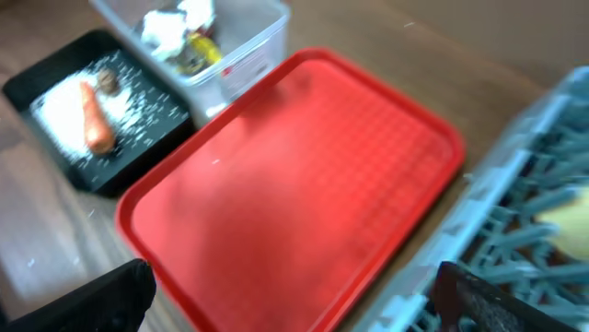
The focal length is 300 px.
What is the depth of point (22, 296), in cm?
35.4
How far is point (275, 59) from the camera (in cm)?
45.3
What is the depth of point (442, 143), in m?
0.420
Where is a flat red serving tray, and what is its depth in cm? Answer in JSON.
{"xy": [304, 184], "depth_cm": 40.0}
